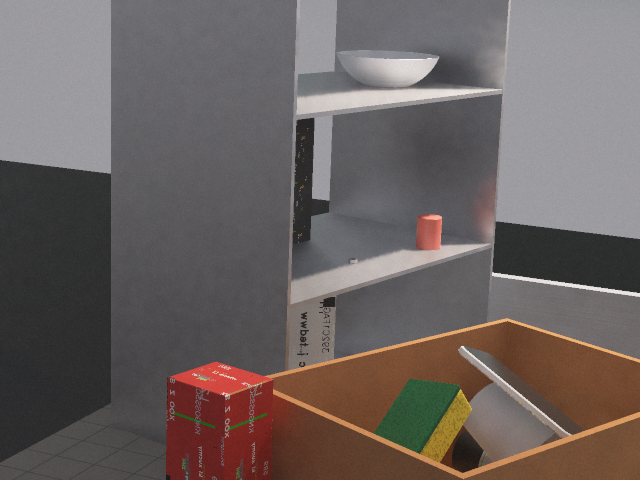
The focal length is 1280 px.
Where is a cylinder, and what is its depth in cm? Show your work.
Location: (428, 232)
Edge pixels: (427, 249), (429, 214)
Span in pixels = √((429 − 427)² + (249 − 214)²) = 35 px
Actual span ≈ 4.6 cm
Depth = focal length × actual span / span in pixels = 1280 × 4.6 / 35 = 168.2 cm
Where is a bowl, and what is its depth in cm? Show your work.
Location: (387, 68)
Edge pixels: (345, 68), (432, 68)
Span in pixels = 432 − 345 = 87 px
Actual span ≈ 11.3 cm
Depth = focal length × actual span / span in pixels = 1280 × 11.3 / 87 = 166.3 cm
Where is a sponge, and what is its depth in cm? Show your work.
Location: (425, 417)
Edge pixels: (397, 398), (456, 434)
Span in pixels = √((456 − 397)² + (434 − 398)²) = 69 px
Actual span ≈ 6.7 cm
Depth = focal length × actual span / span in pixels = 1280 × 6.7 / 69 = 124.3 cm
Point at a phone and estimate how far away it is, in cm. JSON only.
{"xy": [521, 392], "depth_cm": 130.0}
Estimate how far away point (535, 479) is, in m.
1.14
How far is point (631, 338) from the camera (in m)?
1.78
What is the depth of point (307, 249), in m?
1.66
